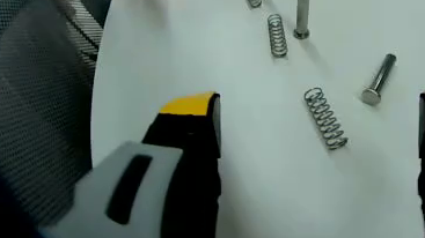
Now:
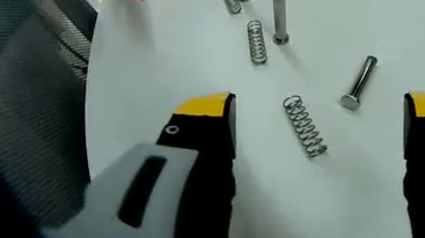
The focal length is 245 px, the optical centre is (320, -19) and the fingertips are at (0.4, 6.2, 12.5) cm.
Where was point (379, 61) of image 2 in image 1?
[397, 59]
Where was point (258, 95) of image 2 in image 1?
[278, 87]
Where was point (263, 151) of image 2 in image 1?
[282, 143]
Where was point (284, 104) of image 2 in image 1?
[305, 96]
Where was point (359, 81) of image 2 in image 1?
[379, 77]
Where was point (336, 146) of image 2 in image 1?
[356, 139]
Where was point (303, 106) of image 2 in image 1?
[325, 99]
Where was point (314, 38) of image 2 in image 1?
[332, 36]
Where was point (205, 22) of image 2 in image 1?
[224, 14]
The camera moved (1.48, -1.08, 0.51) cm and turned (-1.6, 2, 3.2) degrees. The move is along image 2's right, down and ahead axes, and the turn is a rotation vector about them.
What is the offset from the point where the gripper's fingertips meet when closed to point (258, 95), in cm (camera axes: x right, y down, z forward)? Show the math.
In image 1: (278, 87)
Lens distortion: too large to triangulate
Estimated depth ≈ 18.6 cm
Right of the camera ≈ -5.2 cm
Down from the camera ≈ 9.6 cm
From the fingertips = (right, down, depth) − fingertips = (-5.2, 9.6, 18.6) − (0.4, 6.2, 12.5) = (-5.6, 3.4, 6.1) cm
Between the fingers? no
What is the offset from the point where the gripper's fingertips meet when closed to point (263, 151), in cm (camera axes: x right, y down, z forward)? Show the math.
In image 1: (282, 143)
Lens distortion: too large to triangulate
Estimated depth ≈ 14.1 cm
Right of the camera ≈ -4.1 cm
Down from the camera ≈ 12.2 cm
From the fingertips = (right, down, depth) − fingertips = (-4.1, 12.2, 14.1) − (0.4, 6.2, 12.5) = (-4.5, 6.0, 1.6) cm
Between the fingers? no
